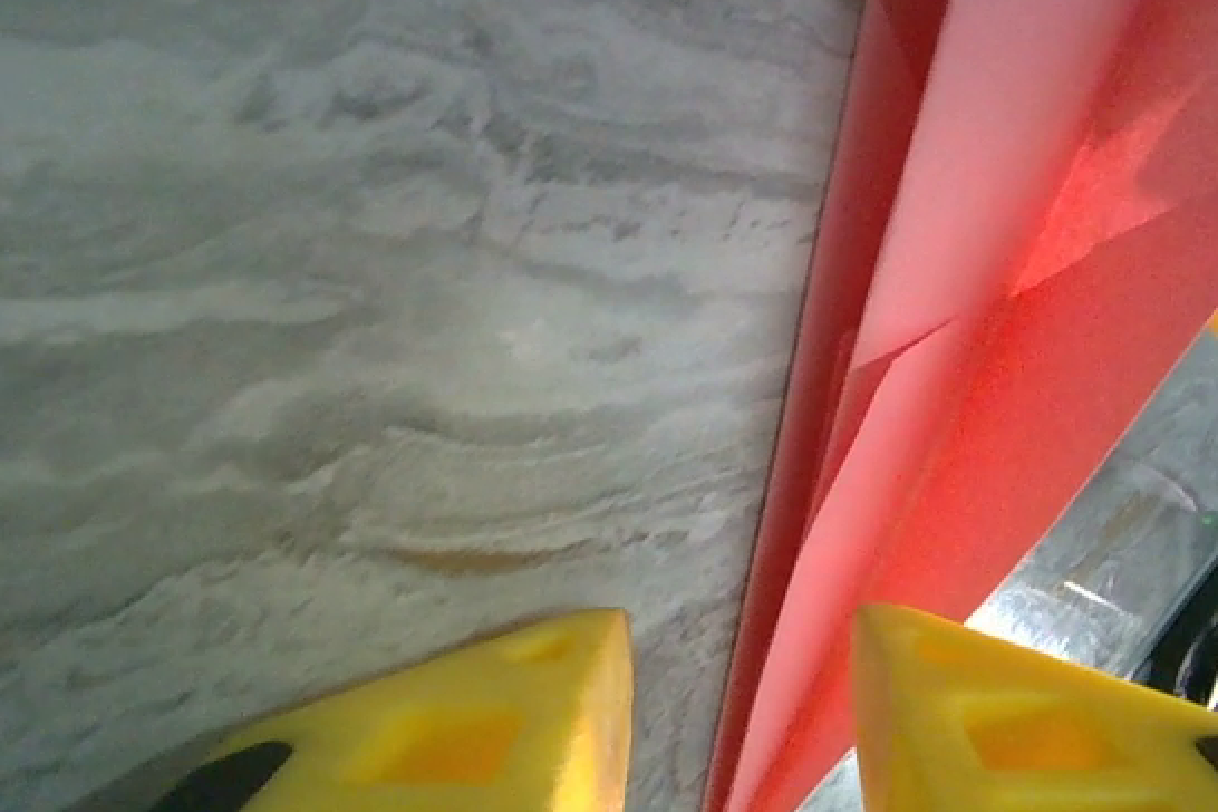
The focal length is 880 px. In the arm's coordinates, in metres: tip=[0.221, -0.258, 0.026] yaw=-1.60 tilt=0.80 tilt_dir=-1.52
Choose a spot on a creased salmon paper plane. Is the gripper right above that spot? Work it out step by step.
Creased salmon paper plane: at (1103, 88)
Spot straight below the gripper: (644, 588)
Error right in the image ≈ 0.083 m
Error up in the image ≈ 0.050 m
Image right, in the arm's axes = (cos(yaw), sin(yaw)) = (cos(-1.60), sin(-1.60)) = (-0.029, -1.000)
Image up, in the arm's axes = (-sin(yaw), cos(yaw)) = (1.000, -0.029)
Move = error right × image right + error up × image up = 0.083 × (-0.029, -1.000) + 0.050 × (1.000, -0.029) = (0.048, -0.084) m
Goal = tip + move = (0.221, -0.258) + (0.048, -0.084) = (0.269, -0.342) m
Length of the move = √(0.048² + (-0.084)²) = 0.097 m
Lined up (within 0.02 m)? 0.097 ≥ 0.02, so no
